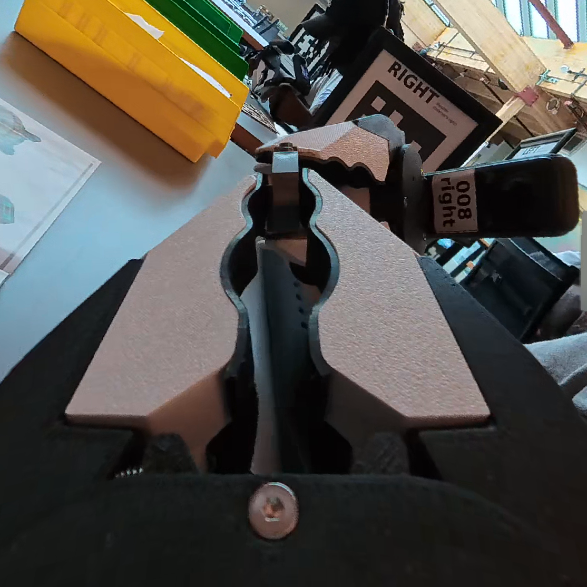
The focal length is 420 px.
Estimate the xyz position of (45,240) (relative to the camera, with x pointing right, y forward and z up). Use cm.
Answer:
(-16.6, 28.0, 3.9)

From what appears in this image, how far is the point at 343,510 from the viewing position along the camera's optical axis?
0.06 m

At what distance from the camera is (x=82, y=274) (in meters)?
0.28

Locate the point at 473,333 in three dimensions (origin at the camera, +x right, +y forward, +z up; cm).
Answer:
(3.3, 8.0, -0.6)

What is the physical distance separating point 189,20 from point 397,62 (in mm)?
385

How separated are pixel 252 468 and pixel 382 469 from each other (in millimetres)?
236

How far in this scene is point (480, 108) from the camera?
0.63 meters

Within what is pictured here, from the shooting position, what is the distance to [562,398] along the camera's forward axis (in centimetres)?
7.1

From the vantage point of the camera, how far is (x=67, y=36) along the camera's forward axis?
17.80 inches

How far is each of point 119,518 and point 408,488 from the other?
0.113ft

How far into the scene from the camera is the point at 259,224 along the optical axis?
0.412ft

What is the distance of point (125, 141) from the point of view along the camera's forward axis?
1.501 ft

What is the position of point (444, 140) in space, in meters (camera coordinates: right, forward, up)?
(0.249, 0.661, 0.256)

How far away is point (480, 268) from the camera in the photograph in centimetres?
197.9

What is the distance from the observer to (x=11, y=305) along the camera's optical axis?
0.764 ft

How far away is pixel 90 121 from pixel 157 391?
0.46 metres
